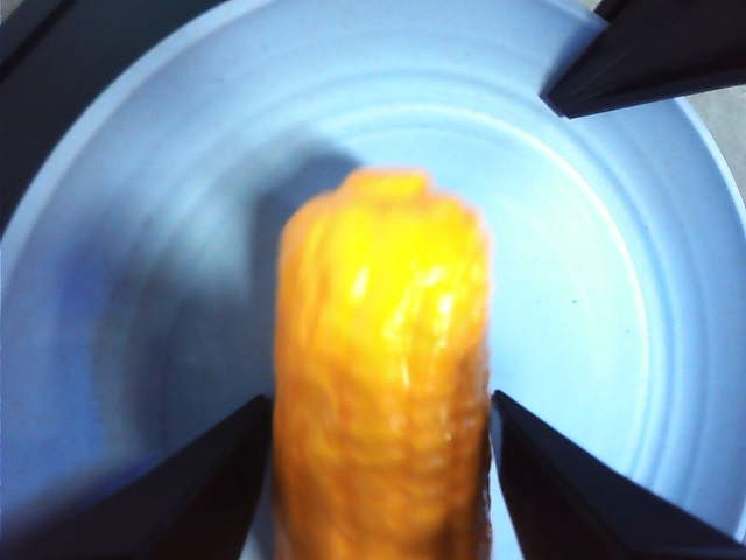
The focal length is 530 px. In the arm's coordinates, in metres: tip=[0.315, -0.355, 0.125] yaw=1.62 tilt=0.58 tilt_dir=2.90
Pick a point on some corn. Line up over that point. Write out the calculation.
Corn: at (379, 386)
Where the gripper would land: (386, 407)
Gap right in the image ≈ -0.005 m
Gap up in the image ≈ 0.004 m
Image right, in the arm's axes = (cos(yaw), sin(yaw)) = (cos(1.62), sin(1.62)) = (-0.049, 0.999)
Image up, in the arm's axes = (-sin(yaw), cos(yaw)) = (-0.999, -0.049)
Move = gap right × image right + gap up × image up = -0.005 × (-0.049, 0.999) + 0.004 × (-0.999, -0.049) = (-0.004, -0.005) m
New position = tip + move = (0.315, -0.355) + (-0.004, -0.005) = (0.311, -0.360) m
Distance to move = √((-0.004)² + (-0.005)²) = 0.006 m
Lined up already (within 0.02 m)? 0.006 < 0.02, so yes
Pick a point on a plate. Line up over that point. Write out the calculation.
Plate: at (606, 293)
Where the gripper would land: (386, 407)
Gap right in the image ≈ 0.081 m
Gap up in the image ≈ 0.034 m
Image right, in the arm's axes = (cos(yaw), sin(yaw)) = (cos(1.62), sin(1.62)) = (-0.049, 0.999)
Image up, in the arm's axes = (-sin(yaw), cos(yaw)) = (-0.999, -0.049)
Move = gap right × image right + gap up × image up = 0.081 × (-0.049, 0.999) + 0.034 × (-0.999, -0.049) = (-0.038, 0.079) m
New position = tip + move = (0.315, -0.355) + (-0.038, 0.079) = (0.277, -0.276) m
Distance to move = √((-0.038)² + 0.079²) = 0.088 m
Lined up already (within 0.02 m)? 0.088 ≥ 0.02, so no
